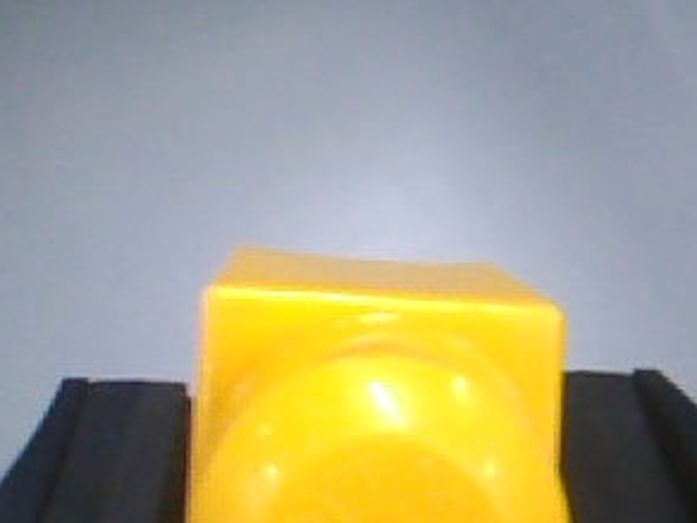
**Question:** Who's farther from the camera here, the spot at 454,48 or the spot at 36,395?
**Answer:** Looks like the spot at 454,48.

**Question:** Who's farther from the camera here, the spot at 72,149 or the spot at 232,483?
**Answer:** Looks like the spot at 72,149.

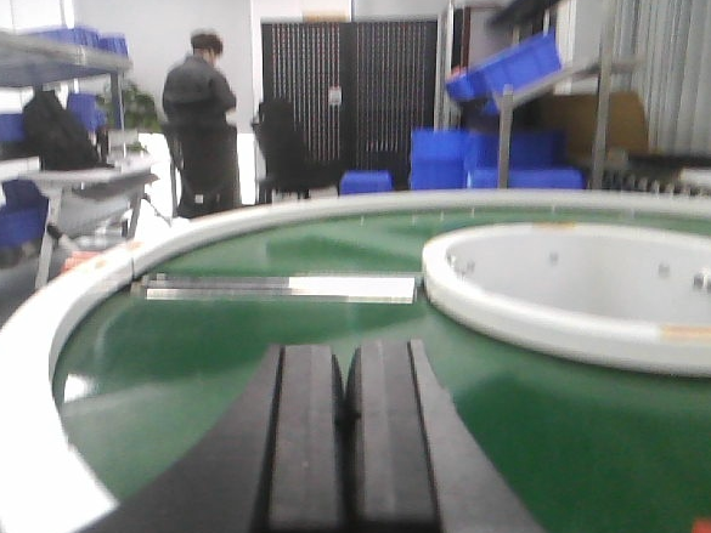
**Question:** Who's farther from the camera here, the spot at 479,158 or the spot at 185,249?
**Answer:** Looks like the spot at 479,158.

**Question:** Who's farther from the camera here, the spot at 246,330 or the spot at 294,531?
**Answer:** Looks like the spot at 246,330.

